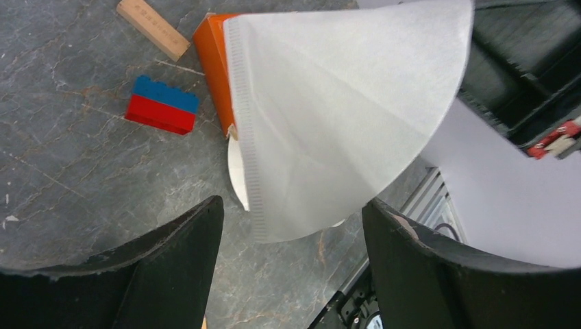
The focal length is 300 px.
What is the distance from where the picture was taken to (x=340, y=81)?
0.127 metres

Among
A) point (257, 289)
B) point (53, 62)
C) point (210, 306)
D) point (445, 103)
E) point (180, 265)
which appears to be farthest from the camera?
point (257, 289)

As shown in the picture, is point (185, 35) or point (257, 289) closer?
point (185, 35)

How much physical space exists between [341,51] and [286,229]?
0.083 meters

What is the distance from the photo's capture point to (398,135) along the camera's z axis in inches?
4.69

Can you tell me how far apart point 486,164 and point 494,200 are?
3.58 inches

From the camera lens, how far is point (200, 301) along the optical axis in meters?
0.113

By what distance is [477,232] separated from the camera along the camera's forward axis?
0.707m

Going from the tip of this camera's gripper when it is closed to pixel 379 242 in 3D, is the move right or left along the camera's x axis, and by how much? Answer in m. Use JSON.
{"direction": "right", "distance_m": 0.035}

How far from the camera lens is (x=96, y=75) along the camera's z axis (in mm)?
296

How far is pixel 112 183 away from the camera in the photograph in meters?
0.298

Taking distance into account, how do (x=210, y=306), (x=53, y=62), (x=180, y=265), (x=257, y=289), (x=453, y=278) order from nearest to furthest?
(x=453, y=278) → (x=180, y=265) → (x=53, y=62) → (x=210, y=306) → (x=257, y=289)

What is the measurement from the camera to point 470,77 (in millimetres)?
143

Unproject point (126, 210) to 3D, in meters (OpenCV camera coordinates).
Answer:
(-0.174, 0.046, 0.304)

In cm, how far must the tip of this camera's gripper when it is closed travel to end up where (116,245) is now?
24.0

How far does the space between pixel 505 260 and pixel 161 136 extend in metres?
0.331

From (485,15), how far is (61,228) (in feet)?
1.167

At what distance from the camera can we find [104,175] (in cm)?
29.5

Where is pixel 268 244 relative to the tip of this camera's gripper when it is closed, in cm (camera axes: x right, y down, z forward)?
(-3.5, 8.8, 25.3)

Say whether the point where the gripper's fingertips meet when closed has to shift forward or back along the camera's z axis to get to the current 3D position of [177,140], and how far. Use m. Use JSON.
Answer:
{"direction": "forward", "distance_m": 0.190}

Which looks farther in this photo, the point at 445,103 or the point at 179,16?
the point at 179,16

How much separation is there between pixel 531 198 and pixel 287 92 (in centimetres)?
65.6

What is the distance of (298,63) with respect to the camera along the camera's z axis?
0.436 feet

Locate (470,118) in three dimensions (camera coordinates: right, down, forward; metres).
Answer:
(0.343, -0.091, 0.576)

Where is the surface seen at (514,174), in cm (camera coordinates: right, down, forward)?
(43.1, 1.8, 57.8)
